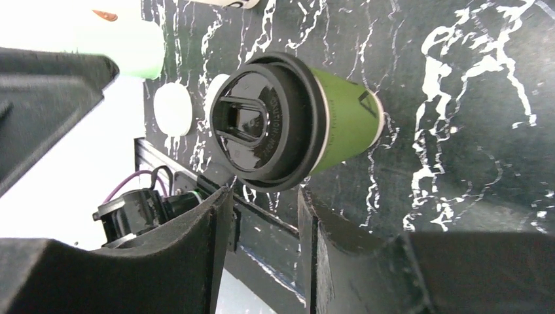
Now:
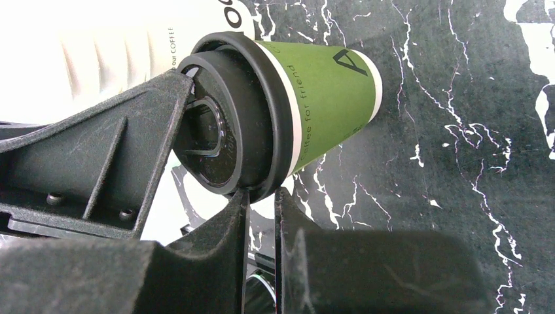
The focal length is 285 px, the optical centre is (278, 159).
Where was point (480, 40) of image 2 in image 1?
[405, 58]
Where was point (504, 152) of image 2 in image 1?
[393, 136]
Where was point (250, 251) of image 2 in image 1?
[194, 172]
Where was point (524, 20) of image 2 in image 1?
[429, 55]
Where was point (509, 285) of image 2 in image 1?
[365, 225]
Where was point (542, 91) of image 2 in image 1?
[423, 103]
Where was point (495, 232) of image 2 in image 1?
[370, 188]
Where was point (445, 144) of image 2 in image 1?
hidden
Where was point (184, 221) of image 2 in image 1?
[143, 132]
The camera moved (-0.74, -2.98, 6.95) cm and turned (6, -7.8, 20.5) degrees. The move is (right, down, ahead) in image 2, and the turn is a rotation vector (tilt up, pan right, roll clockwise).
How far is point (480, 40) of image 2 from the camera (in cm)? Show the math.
In image 1: (405, 58)
Lens distortion: small
Corrected for the turn = (405, 58) rotated by (-6, 7.8, -20.5) degrees = (407, 40)
Shift in x = 407 − 480 = -73 px
Pixels from centre = 407 − 278 = 129 px
Depth = (focal length × move right − pixels from centre × move ahead) / shift = (285 × (-0.74) − 129 × 6.95) / (-73) = (-210.9 − 896.55) / (-73) = -1107.45 / (-73) = 15.2 cm
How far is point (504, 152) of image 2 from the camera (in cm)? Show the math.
In image 1: (393, 136)
Lens distortion: small
Corrected for the turn = (393, 136) rotated by (-6, 7.8, -20.5) degrees = (427, 117)
Shift in x = 427 − 504 = -77 px
Pixels from centre = 427 − 278 = 149 px
Depth = (focal length × move right − pixels from centre × move ahead) / shift = (285 × (-0.74) − 149 × 6.95) / (-77) = (-210.9 − 1035.55) / (-77) = -1246.45 / (-77) = 16.2 cm
